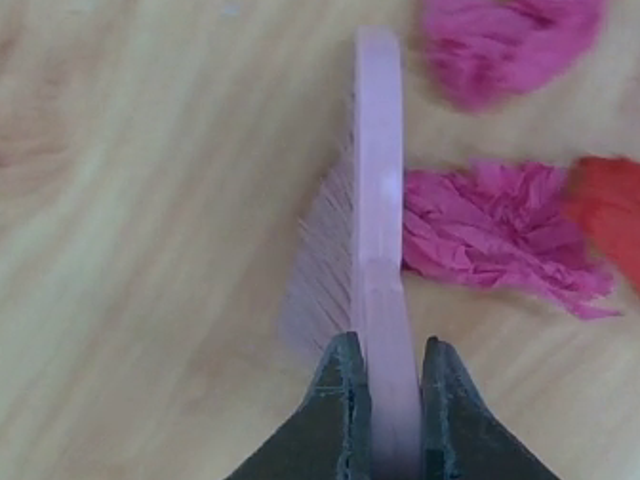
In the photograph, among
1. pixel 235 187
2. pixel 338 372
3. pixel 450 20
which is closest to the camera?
pixel 338 372

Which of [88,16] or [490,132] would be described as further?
[88,16]

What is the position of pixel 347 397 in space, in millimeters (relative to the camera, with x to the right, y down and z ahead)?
(4, 21, 111)

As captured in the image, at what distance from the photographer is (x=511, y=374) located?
280 millimetres

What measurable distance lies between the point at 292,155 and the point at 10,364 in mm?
127

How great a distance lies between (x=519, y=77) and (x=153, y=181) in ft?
0.433

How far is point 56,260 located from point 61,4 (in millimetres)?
90

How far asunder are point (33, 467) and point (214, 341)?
0.082 metres

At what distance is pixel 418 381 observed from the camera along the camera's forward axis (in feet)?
0.384

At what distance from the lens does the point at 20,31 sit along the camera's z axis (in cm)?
30.6

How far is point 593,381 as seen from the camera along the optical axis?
275mm

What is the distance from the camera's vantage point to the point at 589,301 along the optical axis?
0.899ft

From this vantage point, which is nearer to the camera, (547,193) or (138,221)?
(547,193)

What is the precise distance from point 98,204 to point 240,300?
6.1 centimetres

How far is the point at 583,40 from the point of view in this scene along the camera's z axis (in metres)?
0.260

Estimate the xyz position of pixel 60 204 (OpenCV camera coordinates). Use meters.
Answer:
(-0.092, -0.012, 0.305)

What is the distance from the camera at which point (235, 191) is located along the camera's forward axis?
0.295 metres

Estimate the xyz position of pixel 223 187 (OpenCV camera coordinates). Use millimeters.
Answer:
(-33, -18, 295)

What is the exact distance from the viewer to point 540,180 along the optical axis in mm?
273

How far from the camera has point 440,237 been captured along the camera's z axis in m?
0.273

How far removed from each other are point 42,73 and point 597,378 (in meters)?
0.223

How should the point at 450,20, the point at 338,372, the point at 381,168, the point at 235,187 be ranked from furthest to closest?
the point at 235,187
the point at 450,20
the point at 381,168
the point at 338,372

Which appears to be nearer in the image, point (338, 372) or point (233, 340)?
point (338, 372)
